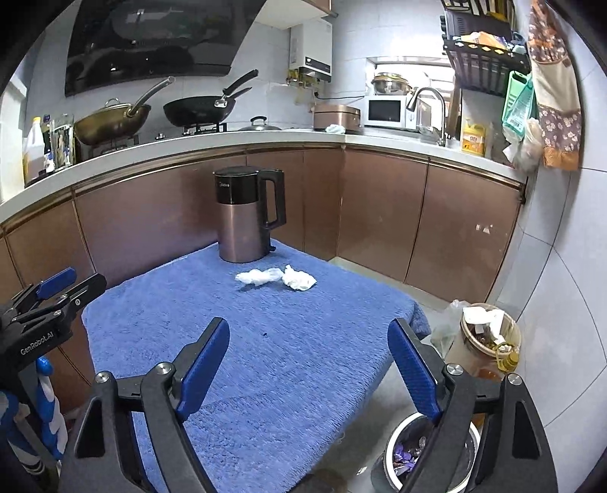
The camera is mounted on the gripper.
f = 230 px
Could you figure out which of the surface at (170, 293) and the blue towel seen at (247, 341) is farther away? The surface at (170, 293) is the farther one.
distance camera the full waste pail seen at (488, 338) Approximately 62.5 centimetres.
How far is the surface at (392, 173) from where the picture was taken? Its depth is about 99.6 centimetres.
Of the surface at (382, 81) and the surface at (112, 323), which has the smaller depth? Going with the surface at (112, 323).
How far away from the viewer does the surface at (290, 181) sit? I'd say 91.4 centimetres.
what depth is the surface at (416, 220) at 100.2 centimetres, roughly.
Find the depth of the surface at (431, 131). 112.9 centimetres or so.
